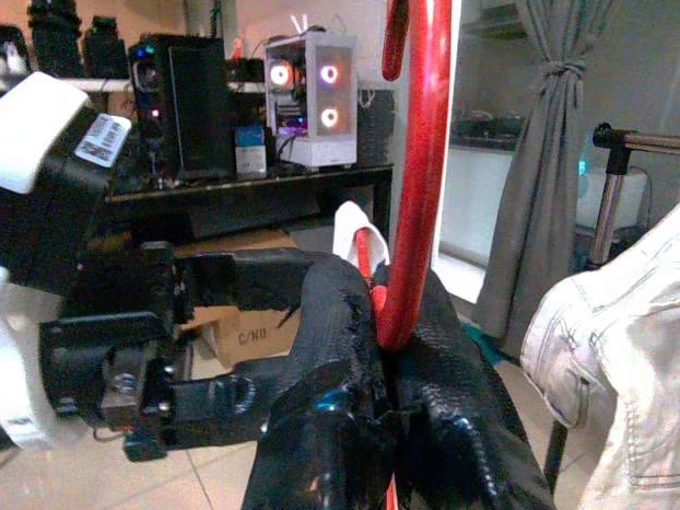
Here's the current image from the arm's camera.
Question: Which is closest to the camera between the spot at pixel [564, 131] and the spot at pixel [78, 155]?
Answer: Out of the spot at pixel [564, 131] and the spot at pixel [78, 155], closest to the camera is the spot at pixel [78, 155].

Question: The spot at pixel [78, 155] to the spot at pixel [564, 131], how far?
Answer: Going straight from the spot at pixel [78, 155] to the spot at pixel [564, 131] covers 1.320 meters.

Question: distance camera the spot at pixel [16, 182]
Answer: The distance from the camera to the spot at pixel [16, 182] is 0.104 meters.

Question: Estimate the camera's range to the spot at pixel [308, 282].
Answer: The depth of the spot at pixel [308, 282] is 0.081 meters.

